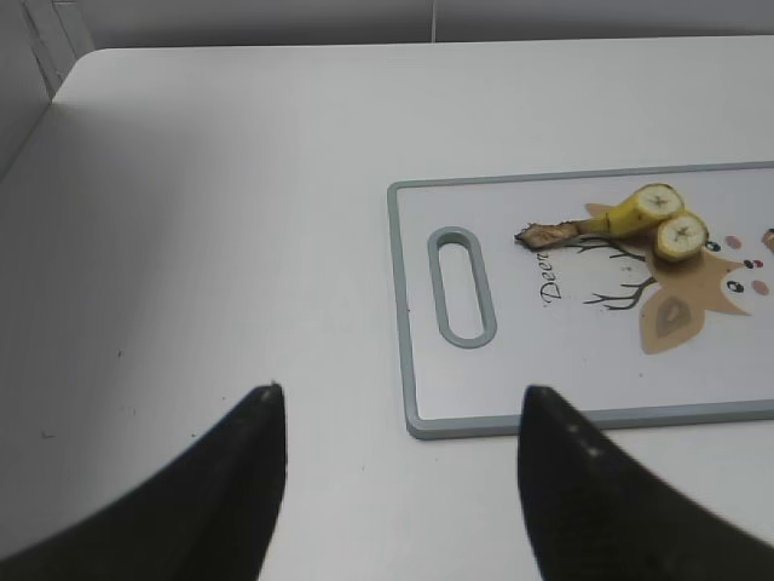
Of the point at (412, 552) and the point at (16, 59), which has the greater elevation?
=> The one that's higher is the point at (16, 59).
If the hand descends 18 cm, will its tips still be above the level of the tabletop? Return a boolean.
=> True.
